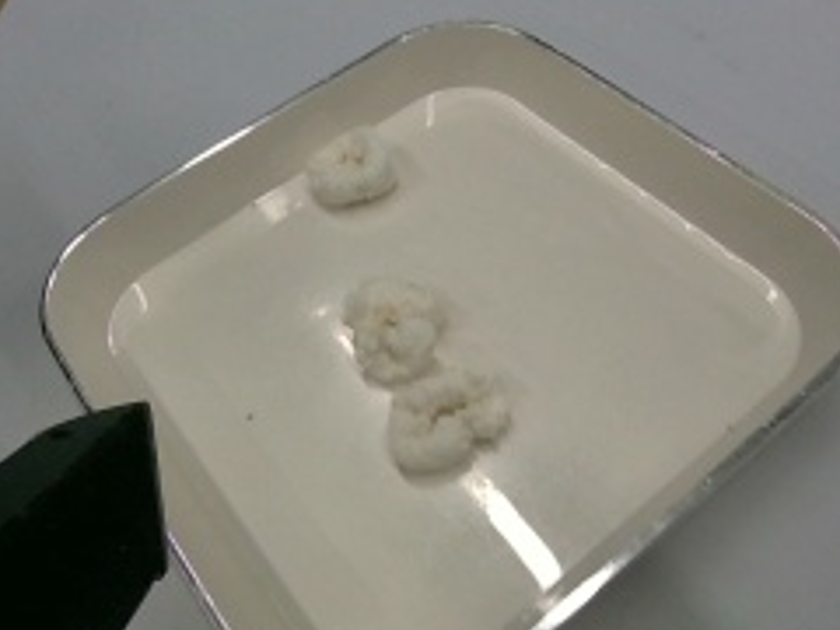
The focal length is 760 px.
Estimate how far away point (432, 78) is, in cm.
22.7
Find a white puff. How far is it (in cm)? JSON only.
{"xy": [351, 169], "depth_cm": 20.4}
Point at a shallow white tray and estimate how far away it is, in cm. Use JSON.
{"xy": [649, 288], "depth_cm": 18.3}
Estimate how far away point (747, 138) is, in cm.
20.8
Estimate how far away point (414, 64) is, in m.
0.223
